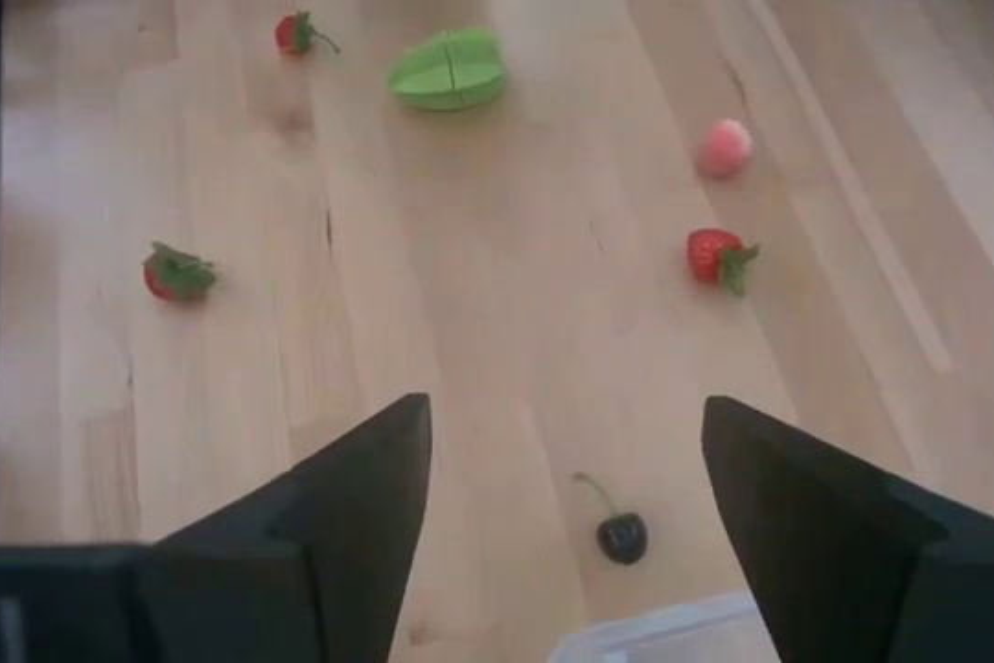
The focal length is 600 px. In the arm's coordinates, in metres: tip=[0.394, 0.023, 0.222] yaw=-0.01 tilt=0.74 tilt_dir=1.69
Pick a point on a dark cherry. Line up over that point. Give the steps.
Dark cherry: at (619, 536)
Where the gripper would land: (588, 516)
Error right in the picture ≈ 0.015 m
Error up in the picture ≈ -0.011 m
Picture right, in the arm's axes = (cos(yaw), sin(yaw)) = (cos(-0.01), sin(-0.01)) = (1.000, -0.010)
Picture up, in the arm's axes = (-sin(yaw), cos(yaw)) = (0.010, 1.000)
Move = error right × picture right + error up × picture up = 0.015 × (1.000, -0.010) + (-0.011) × (0.010, 1.000) = (0.015, -0.011) m
Target = tip + move = (0.394, 0.023) + (0.015, -0.011) = (0.409, 0.012) m
Distance to move = √(0.015² + (-0.011)²) = 0.019 m
Lined up before moving (within 0.02 m)? 0.019 < 0.02, so yes
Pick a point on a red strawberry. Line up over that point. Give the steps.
Red strawberry: at (716, 256)
Where the gripper would land: (588, 516)
Error right in the picture ≈ 0.077 m
Error up in the picture ≈ 0.138 m
Picture right, in the arm's axes = (cos(yaw), sin(yaw)) = (cos(-0.01), sin(-0.01)) = (1.000, -0.010)
Picture up, in the arm's axes = (-sin(yaw), cos(yaw)) = (0.010, 1.000)
Move = error right × picture right + error up × picture up = 0.077 × (1.000, -0.010) + 0.138 × (0.010, 1.000) = (0.078, 0.137) m
Target = tip + move = (0.394, 0.023) + (0.078, 0.137) = (0.472, 0.160) m
Distance to move = √(0.078² + 0.137²) = 0.158 m
Lined up before moving (within 0.02 m)? 0.158 ≥ 0.02, so no
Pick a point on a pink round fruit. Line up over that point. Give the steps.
Pink round fruit: at (724, 146)
Where the gripper would land: (588, 516)
Error right in the picture ≈ 0.090 m
Error up in the picture ≈ 0.214 m
Picture right, in the arm's axes = (cos(yaw), sin(yaw)) = (cos(-0.01), sin(-0.01)) = (1.000, -0.010)
Picture up, in the arm's axes = (-sin(yaw), cos(yaw)) = (0.010, 1.000)
Move = error right × picture right + error up × picture up = 0.090 × (1.000, -0.010) + 0.214 × (0.010, 1.000) = (0.092, 0.213) m
Target = tip + move = (0.394, 0.023) + (0.092, 0.213) = (0.486, 0.236) m
Distance to move = √(0.092² + 0.213²) = 0.232 m
Lined up before moving (within 0.02 m)? 0.232 ≥ 0.02, so no
